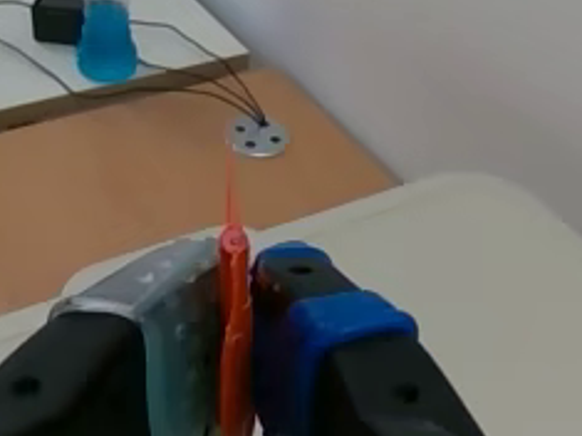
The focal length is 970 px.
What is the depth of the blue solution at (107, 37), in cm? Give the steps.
True size ≈ 9.5 cm
Edge pixels: (107, 1), (107, 82)
Apparent size = 82 - 1 = 81 px
Distance = focal length × true size / apparent size = 970 × 9.5 / 81 = 113.8 cm
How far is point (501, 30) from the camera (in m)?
0.890
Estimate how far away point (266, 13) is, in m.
1.216
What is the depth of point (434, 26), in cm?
96.3
